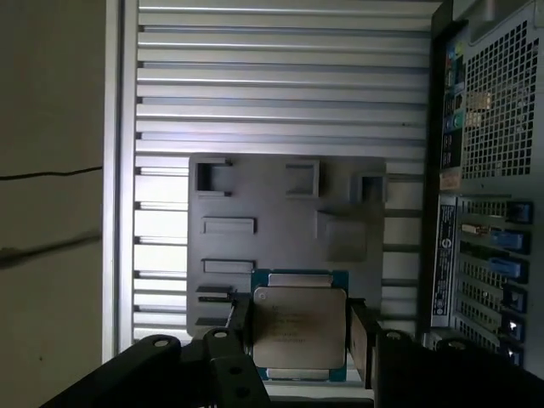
range to the cpu ... 15.4 cm
